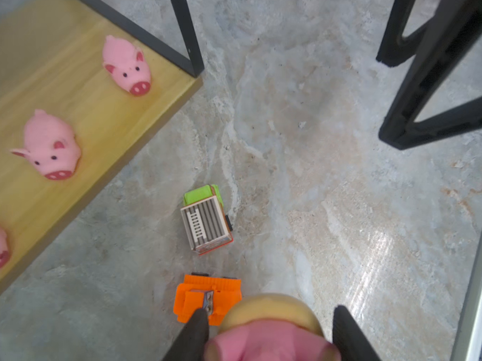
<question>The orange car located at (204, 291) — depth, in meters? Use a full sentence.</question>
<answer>The camera is separated from the orange car located at (204, 291) by 0.156 m.</answer>
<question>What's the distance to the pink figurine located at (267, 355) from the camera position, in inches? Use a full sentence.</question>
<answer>Looking through the camera, the pink figurine located at (267, 355) is about 2.7 in away.</answer>
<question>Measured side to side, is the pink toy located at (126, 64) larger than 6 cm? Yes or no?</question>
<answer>No.</answer>
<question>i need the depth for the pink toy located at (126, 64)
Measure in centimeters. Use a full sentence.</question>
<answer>The camera sees the pink toy located at (126, 64) at a depth of 19.8 cm.</answer>
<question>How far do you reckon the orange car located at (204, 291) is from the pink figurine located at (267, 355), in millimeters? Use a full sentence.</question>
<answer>In the real scene, the orange car located at (204, 291) and the pink figurine located at (267, 355) are separated by 100 mm, point to point.</answer>
